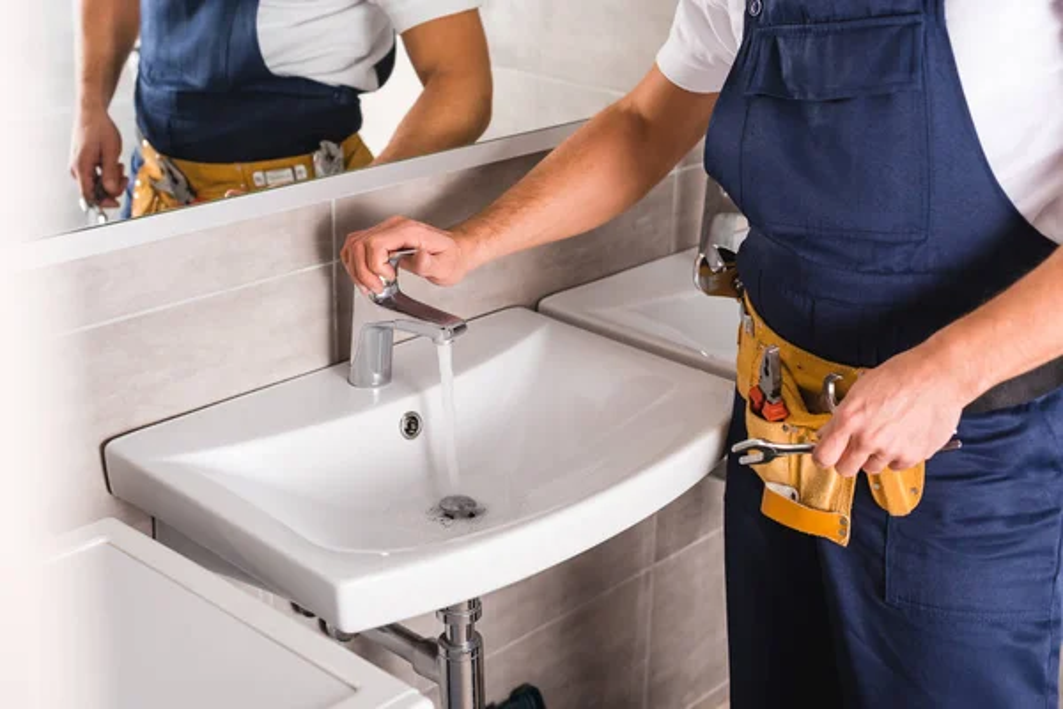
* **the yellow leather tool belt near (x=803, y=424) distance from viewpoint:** 1.720 m
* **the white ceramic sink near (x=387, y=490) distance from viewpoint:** 1.936 m
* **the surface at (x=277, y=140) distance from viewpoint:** 1.871 m
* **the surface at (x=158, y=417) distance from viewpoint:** 1.866 m
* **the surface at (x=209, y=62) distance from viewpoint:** 1.786 m
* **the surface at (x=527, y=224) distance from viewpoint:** 1.942 m
